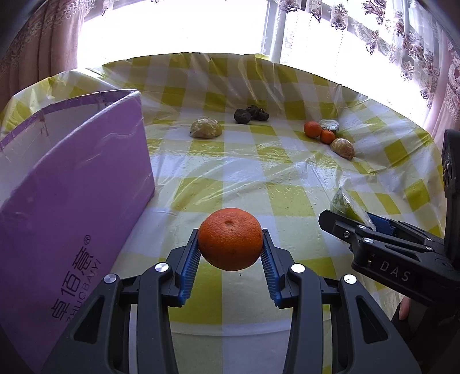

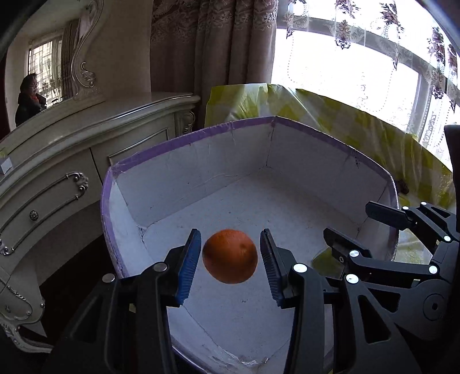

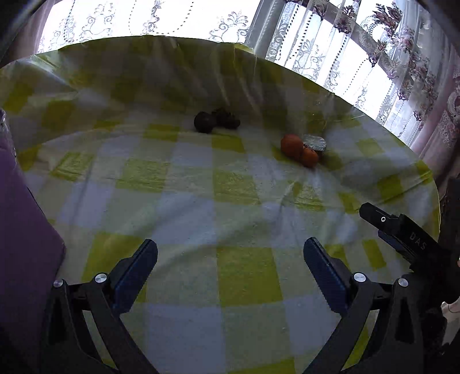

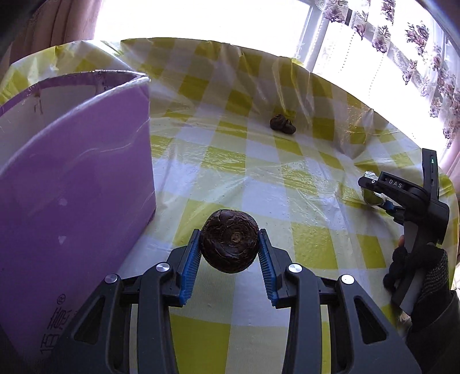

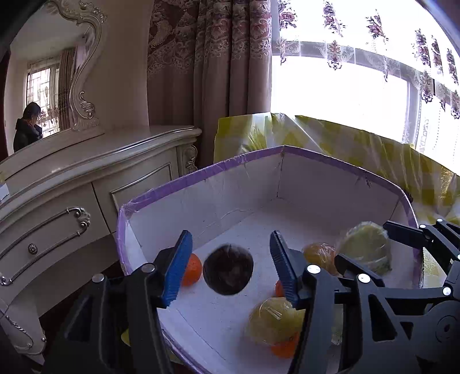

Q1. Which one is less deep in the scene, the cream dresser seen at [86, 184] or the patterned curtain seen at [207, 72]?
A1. The cream dresser is closest.

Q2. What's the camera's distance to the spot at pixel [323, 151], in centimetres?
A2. 45.3 cm.

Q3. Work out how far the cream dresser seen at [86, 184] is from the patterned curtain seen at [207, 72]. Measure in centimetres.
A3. Somewhere around 45.6 cm.

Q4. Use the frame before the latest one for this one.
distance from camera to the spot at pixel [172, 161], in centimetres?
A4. Maybe 21.4 cm.

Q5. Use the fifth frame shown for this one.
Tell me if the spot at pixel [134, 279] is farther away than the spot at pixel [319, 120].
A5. no

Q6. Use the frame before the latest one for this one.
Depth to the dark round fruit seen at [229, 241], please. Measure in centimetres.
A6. Roughly 11.0 cm from the viewpoint.

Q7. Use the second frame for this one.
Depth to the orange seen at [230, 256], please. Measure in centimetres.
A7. 9.3 cm, roughly.

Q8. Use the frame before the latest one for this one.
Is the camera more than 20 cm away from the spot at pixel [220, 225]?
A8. no

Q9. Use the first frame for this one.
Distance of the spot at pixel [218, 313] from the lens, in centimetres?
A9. The depth is 11.3 cm.

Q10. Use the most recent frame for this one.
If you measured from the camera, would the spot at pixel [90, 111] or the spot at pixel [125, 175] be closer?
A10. Looks like the spot at pixel [125, 175].

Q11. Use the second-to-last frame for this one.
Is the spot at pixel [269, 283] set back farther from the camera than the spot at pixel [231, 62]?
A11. no

